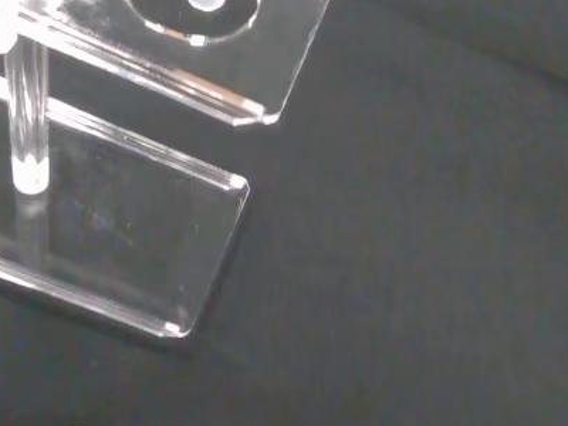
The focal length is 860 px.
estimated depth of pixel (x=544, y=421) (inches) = 18
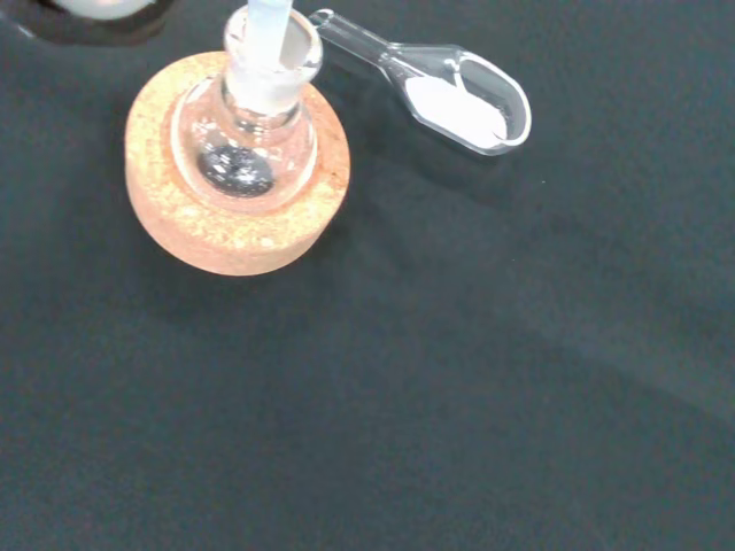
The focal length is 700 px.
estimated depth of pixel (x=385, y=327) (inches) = 11
